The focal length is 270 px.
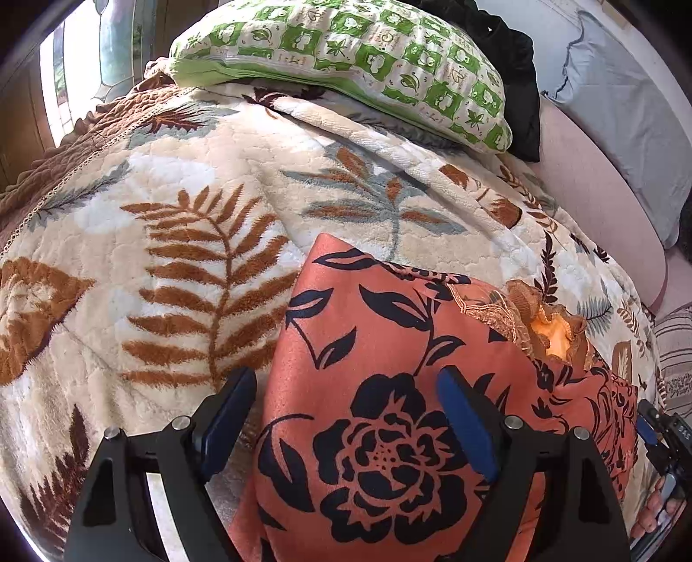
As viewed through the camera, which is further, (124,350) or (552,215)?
(552,215)

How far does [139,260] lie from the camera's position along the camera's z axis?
0.431ft

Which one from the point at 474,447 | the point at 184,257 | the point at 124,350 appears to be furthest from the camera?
the point at 184,257

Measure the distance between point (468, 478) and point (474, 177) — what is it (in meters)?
0.349

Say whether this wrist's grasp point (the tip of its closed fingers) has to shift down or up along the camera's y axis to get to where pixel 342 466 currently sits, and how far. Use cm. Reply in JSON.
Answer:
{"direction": "down", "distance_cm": 4.0}

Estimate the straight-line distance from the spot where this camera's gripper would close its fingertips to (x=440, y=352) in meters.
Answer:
0.056

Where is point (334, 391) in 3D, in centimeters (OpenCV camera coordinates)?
(-0.5, 4.3, 11.6)

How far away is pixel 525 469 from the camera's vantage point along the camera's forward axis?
0.160 feet

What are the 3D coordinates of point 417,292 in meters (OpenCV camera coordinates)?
(0.045, -0.003, 0.159)

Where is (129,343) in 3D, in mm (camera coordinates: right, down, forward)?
(-115, 25, 105)

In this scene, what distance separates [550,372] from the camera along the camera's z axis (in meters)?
0.163

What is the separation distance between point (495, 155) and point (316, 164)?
1.097 feet

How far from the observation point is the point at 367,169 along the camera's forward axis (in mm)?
236

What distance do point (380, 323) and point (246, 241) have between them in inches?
3.78

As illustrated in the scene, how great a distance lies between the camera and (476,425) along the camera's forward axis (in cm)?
7.6

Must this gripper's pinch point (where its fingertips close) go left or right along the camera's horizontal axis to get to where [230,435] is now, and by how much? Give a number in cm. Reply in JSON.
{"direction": "left", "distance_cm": 4.1}

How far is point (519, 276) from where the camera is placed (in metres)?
0.237

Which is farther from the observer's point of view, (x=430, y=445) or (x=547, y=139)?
(x=547, y=139)

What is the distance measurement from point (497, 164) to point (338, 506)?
48.4 centimetres

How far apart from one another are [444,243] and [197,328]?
200mm

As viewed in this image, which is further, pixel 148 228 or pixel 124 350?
pixel 148 228

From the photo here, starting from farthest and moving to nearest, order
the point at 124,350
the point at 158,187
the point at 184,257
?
the point at 158,187, the point at 184,257, the point at 124,350

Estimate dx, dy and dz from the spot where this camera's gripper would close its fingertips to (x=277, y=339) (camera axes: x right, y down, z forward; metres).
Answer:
(-0.035, -0.013, 0.006)

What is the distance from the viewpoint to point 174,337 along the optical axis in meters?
0.116

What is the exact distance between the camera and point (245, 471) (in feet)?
0.308

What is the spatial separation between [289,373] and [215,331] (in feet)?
0.156

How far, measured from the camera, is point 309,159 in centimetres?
21.8
